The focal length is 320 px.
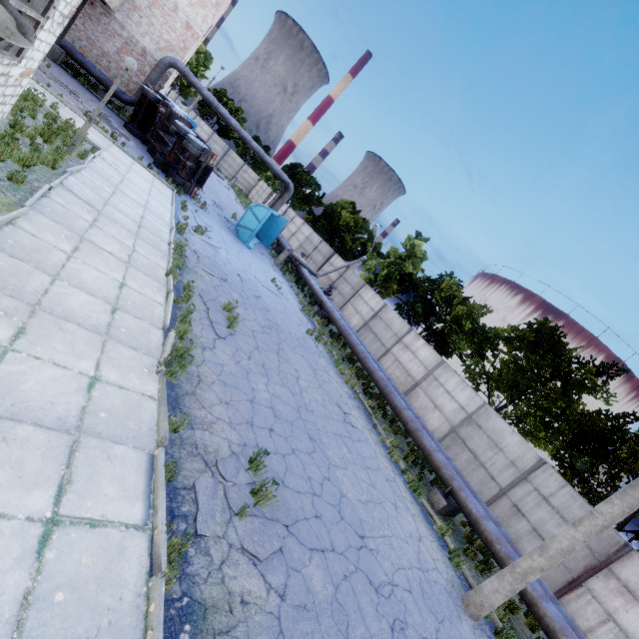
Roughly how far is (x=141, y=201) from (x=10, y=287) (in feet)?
27.2

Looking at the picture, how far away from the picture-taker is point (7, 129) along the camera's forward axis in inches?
323

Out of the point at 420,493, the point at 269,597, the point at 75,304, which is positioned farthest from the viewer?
the point at 420,493

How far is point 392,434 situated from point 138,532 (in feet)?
38.0

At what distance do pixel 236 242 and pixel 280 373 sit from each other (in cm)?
1206

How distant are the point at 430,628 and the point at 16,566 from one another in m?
6.81

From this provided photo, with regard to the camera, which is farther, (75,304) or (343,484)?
(343,484)

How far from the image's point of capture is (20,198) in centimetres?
643

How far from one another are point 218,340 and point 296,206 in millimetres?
41689

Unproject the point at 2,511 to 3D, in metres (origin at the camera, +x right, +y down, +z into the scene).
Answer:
(-2.80, 1.70, 2.82)

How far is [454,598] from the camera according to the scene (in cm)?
743

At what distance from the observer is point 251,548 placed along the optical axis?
14.3 feet

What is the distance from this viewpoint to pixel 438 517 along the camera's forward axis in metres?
10.5

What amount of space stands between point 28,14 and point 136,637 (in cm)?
979

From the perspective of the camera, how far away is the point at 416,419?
42.0 feet

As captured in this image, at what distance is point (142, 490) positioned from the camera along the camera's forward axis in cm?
387

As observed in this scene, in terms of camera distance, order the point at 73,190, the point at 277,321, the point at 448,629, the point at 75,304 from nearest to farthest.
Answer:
the point at 75,304
the point at 448,629
the point at 73,190
the point at 277,321

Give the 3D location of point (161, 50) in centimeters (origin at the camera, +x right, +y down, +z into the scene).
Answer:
(-1088, -1850, 2197)

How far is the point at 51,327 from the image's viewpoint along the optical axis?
4.66 metres

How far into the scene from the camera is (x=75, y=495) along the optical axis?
10.8 ft

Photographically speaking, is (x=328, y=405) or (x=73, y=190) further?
(x=328, y=405)

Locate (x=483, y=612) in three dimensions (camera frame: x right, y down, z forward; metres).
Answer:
(3.73, 6.66, 7.27)
